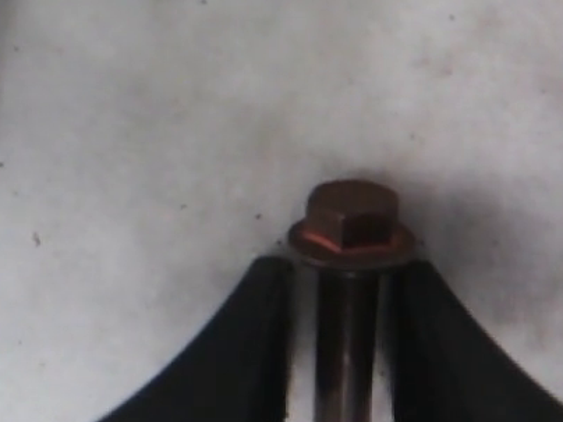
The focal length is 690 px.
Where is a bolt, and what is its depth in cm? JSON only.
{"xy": [350, 237], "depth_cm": 10.8}
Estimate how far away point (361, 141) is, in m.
0.120
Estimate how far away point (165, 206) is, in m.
0.123
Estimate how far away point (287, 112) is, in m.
0.119
